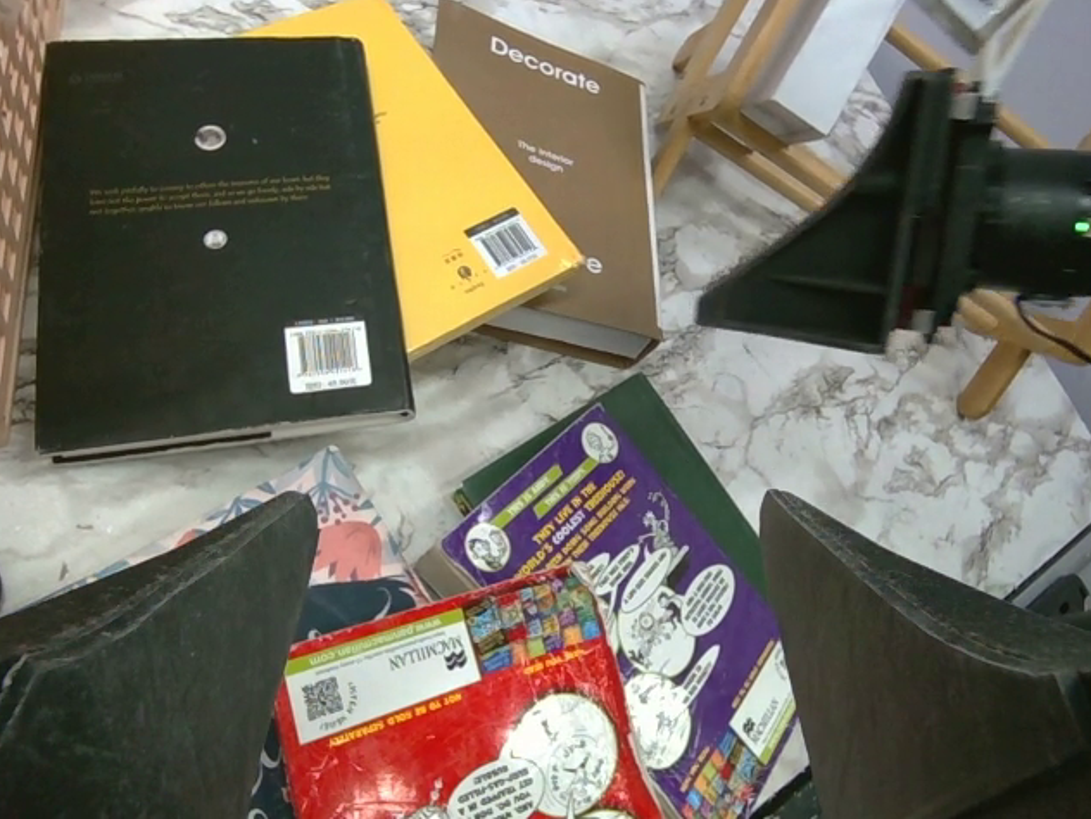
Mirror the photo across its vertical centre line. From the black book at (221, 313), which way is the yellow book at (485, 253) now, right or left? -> left
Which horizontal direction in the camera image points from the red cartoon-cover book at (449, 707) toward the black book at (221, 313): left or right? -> left
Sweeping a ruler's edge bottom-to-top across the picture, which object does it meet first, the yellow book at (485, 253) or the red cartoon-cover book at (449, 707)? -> the red cartoon-cover book
